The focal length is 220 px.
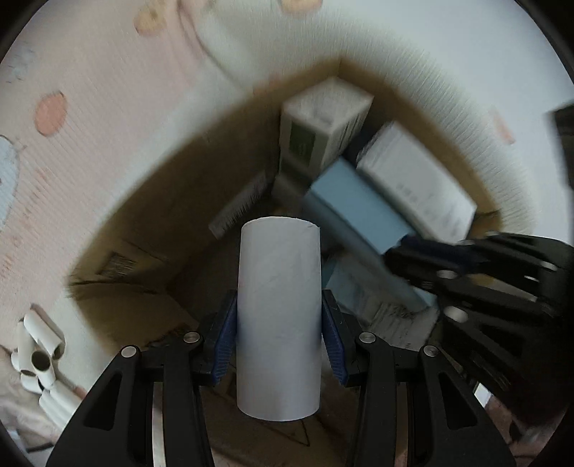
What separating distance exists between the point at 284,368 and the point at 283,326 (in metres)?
0.02

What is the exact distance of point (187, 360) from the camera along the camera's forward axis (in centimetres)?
6.3

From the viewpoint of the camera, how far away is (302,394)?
8.6 cm

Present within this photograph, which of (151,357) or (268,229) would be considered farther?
(268,229)

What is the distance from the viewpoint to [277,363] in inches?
3.44

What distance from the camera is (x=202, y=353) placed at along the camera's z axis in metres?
0.07

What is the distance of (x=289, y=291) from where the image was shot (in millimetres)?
97

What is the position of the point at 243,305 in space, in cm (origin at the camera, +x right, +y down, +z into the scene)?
(-2.0, 3.1, 10.1)

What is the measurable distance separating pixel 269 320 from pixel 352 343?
1.48 inches

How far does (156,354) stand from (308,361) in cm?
6.8

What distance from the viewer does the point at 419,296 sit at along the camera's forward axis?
6.48 inches

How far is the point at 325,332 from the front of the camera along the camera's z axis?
3.83 inches

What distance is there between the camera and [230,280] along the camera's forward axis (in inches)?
9.69

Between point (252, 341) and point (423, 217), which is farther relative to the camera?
point (423, 217)

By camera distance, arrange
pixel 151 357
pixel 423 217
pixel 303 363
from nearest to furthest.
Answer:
pixel 151 357
pixel 303 363
pixel 423 217

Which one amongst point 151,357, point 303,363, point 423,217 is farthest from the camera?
point 423,217

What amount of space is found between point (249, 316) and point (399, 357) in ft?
0.22

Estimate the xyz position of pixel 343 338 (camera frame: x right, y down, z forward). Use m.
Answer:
(0.023, 0.039, 0.079)

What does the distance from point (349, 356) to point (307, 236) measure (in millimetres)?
60

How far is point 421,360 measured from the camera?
0.197 feet

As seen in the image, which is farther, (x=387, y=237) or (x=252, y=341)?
(x=387, y=237)

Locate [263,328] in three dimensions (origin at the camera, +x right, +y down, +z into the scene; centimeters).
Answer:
(-0.9, 4.0, 9.3)

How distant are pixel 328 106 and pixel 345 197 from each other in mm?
73
